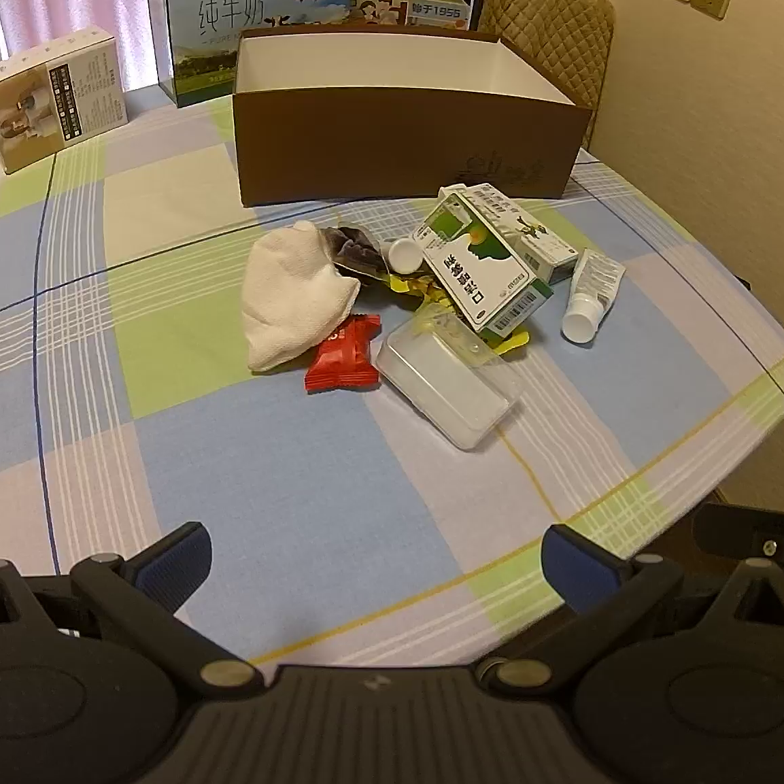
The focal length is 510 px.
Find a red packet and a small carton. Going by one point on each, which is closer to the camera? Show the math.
Red packet: at (343, 362), depth: about 32.5 cm
Small carton: at (54, 98), depth: about 44.9 cm
Compare the depths: 32.5 < 44.9
Closer to the camera: red packet
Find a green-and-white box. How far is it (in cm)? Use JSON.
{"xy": [483, 272], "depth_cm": 33.6}
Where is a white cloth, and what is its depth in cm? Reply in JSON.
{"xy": [293, 299], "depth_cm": 32.5}
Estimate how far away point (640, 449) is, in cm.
32.9
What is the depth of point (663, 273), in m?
0.450
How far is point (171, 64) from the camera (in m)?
0.517
